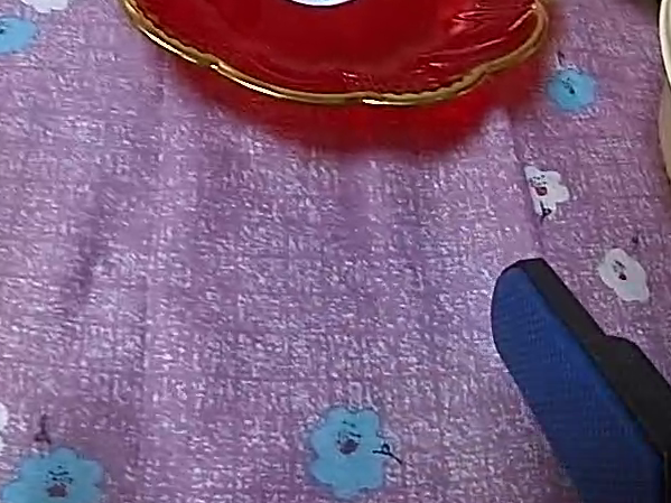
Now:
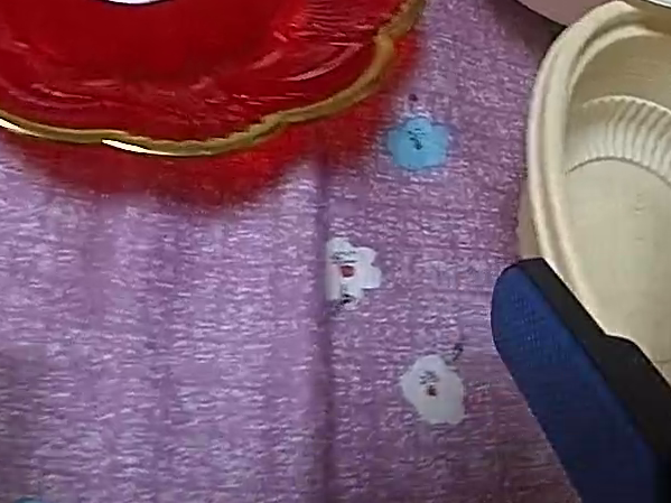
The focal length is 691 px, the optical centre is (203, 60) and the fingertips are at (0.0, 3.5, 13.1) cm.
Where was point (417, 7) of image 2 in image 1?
out of view
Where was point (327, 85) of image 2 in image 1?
[507, 44]
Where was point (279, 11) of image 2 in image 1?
out of view
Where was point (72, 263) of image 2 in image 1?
[334, 211]
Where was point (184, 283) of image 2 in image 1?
[424, 214]
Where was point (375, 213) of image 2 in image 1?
[552, 144]
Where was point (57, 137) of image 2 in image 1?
[322, 101]
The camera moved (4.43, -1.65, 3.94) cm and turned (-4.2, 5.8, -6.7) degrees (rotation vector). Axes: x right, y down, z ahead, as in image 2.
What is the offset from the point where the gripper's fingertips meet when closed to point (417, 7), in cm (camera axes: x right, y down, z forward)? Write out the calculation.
In image 1: out of view, so can't triangulate
Depth by eye ~ 18.5 cm
Right of the camera ~ 5.9 cm
Down from the camera ~ -1.5 cm
Offset = (right, down, depth) - fingertips = (5.9, -1.5, 18.5) - (0.0, 3.5, 13.1) = (5.9, -5.0, 5.4) cm
Between the fingers? no
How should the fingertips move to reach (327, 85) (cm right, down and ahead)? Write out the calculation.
In image 1: (507, 44)
Lens distortion: too large to triangulate
Depth by eye ~ 16.9 cm
Right of the camera = (x - centre x) * depth / focal length = (327 - 203) * 16.9 / 691 = 3.0 cm
Down from the camera = (y - centre y) * depth / focal length = (85 - 60) * 16.9 / 691 = 0.6 cm
Offset = (right, down, depth) - fingertips = (3.0, 0.6, 16.9) - (0.0, 3.5, 13.1) = (3.0, -2.9, 3.8) cm
Between the fingers? no
